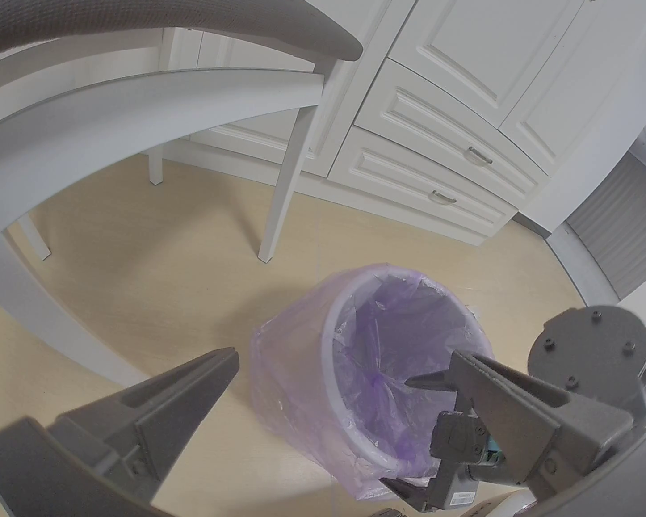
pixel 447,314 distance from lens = 29 centimetres
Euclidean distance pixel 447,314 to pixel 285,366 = 22 centimetres
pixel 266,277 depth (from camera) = 49 centimetres
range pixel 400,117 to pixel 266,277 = 51 centimetres
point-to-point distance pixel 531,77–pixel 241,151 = 84 centimetres
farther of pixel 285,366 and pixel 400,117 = pixel 400,117
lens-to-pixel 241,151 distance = 58 centimetres
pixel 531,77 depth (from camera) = 36 centimetres
